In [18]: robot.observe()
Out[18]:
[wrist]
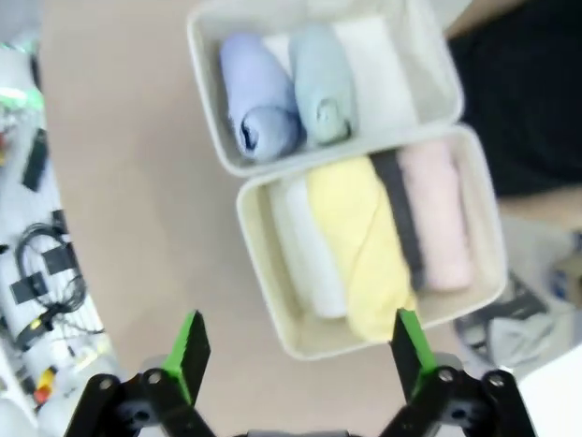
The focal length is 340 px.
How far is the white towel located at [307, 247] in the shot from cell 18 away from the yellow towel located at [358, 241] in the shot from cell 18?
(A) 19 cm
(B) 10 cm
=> (B)
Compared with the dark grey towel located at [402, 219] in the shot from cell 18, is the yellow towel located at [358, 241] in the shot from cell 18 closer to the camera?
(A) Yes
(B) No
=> (A)
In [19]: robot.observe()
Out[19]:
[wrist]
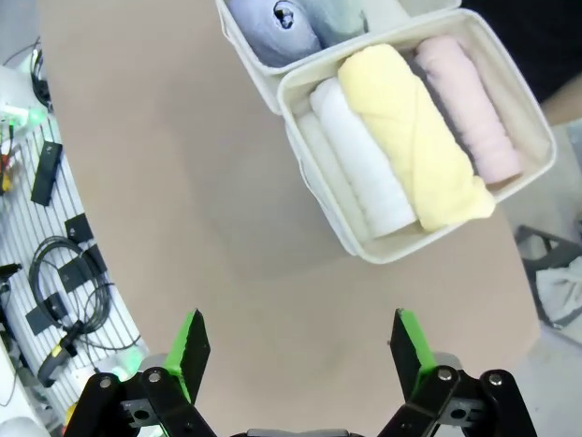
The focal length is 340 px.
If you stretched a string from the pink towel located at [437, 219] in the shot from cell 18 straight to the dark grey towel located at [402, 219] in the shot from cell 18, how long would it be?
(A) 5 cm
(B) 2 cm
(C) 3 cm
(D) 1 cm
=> (A)
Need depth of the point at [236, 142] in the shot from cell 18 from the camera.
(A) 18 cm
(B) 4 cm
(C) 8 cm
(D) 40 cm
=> (D)
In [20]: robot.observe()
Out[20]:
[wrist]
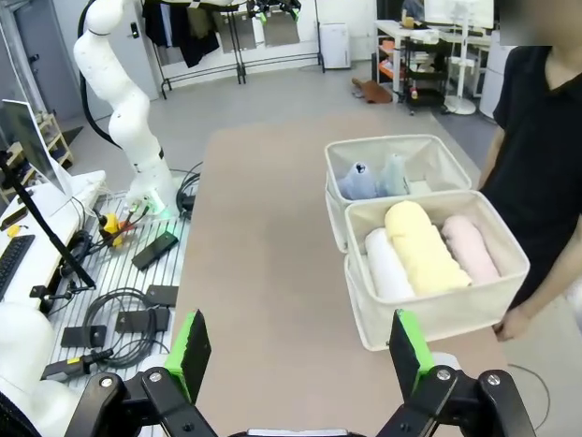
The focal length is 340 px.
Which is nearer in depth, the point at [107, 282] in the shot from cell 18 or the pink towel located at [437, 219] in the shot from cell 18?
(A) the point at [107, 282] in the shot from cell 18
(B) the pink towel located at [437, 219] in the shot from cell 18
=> (B)
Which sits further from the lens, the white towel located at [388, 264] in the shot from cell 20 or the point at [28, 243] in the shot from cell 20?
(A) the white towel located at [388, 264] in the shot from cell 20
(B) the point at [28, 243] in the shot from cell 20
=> (B)
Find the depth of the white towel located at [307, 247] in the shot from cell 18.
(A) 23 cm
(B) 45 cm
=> (B)
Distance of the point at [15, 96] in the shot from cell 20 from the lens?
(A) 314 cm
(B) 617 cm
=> (A)
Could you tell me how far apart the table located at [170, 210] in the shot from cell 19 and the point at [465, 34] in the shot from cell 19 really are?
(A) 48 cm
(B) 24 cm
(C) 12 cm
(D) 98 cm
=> (A)
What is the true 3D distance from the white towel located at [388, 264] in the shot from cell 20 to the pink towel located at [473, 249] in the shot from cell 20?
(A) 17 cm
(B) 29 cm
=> (A)
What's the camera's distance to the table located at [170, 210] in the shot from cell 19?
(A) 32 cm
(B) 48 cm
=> (B)
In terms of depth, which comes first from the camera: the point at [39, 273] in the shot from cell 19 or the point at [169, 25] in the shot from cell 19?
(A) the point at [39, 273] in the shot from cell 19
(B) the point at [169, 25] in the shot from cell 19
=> (B)
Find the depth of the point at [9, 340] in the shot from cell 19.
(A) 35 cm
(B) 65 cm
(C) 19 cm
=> (B)
